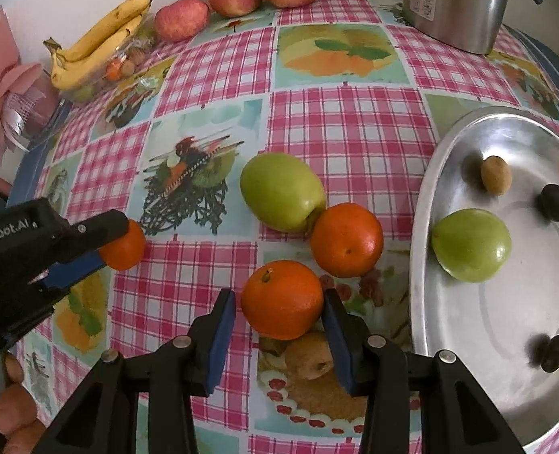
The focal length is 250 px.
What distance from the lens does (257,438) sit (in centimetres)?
11.1

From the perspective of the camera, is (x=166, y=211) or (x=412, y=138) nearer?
(x=412, y=138)

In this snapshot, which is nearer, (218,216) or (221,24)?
(218,216)

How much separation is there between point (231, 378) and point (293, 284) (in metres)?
0.08

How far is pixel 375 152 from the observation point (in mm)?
149

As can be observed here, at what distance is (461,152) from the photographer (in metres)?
0.11

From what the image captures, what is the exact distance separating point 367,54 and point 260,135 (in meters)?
0.13

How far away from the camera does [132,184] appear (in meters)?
0.19

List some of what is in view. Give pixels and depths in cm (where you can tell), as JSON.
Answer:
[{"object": "brown kiwi", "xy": [311, 353], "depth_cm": 10.7}, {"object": "larger orange", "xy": [282, 298], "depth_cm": 10.2}, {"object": "green apple", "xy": [282, 191], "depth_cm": 11.9}, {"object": "small brown fruit", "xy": [495, 175]}, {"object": "steel tray", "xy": [425, 205], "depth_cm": 10.2}]

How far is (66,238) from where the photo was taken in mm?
87

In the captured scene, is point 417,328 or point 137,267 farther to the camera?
point 137,267

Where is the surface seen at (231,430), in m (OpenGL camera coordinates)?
(-0.030, -0.130, -0.116)

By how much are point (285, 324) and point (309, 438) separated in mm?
85

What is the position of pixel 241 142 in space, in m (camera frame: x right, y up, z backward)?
(-0.028, 0.063, -0.174)

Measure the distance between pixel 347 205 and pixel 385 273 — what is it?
47 mm

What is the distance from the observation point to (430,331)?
97 mm

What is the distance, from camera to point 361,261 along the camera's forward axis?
10.9cm

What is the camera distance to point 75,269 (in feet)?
0.39
